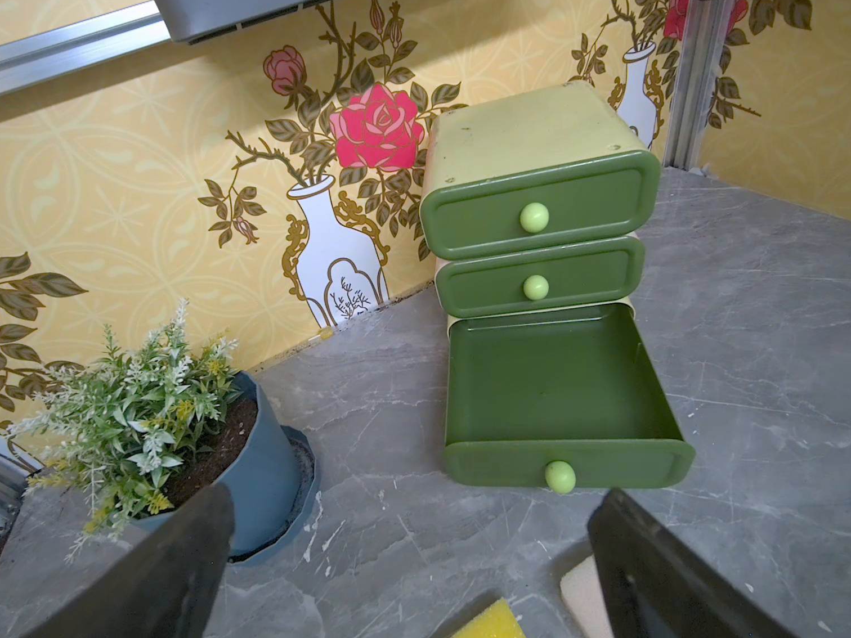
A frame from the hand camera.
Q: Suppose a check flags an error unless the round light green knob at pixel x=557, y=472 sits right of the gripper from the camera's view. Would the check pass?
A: yes
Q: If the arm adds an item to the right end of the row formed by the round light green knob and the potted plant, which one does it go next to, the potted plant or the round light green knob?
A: the round light green knob
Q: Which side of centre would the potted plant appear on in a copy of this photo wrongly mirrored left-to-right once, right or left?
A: right
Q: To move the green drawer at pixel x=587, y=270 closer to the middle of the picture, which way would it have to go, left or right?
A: left
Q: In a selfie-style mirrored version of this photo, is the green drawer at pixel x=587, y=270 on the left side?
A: yes
